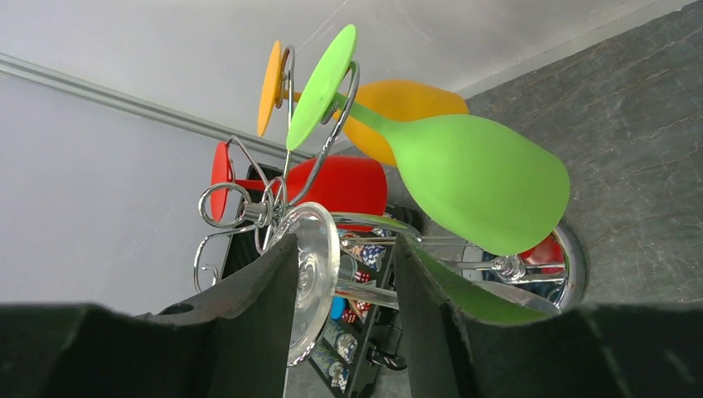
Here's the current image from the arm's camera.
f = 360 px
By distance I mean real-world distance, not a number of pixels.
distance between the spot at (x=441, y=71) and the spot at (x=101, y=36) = 54 centimetres
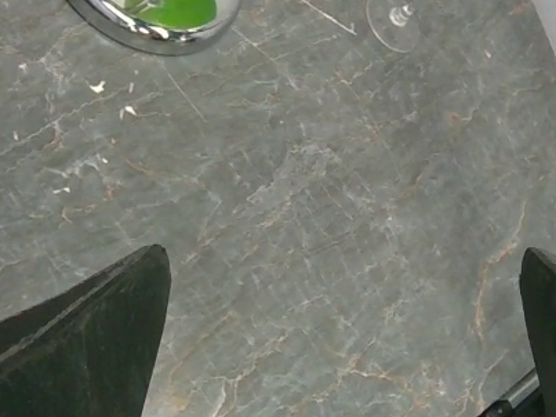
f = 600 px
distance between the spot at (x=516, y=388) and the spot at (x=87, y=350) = 54 centimetres
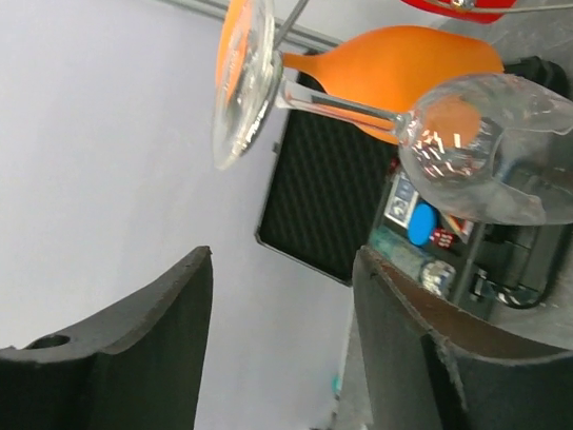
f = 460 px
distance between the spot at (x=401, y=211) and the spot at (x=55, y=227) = 55 centimetres
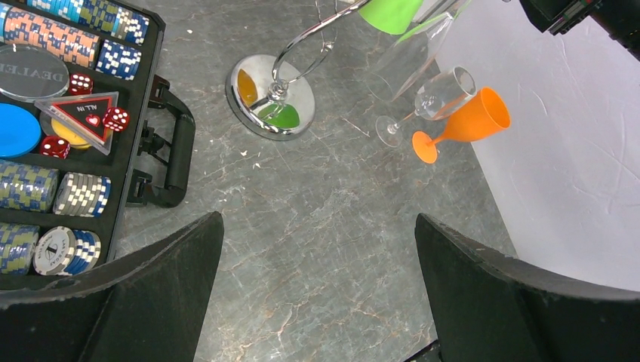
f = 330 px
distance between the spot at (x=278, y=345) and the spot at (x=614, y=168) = 70 centimetres
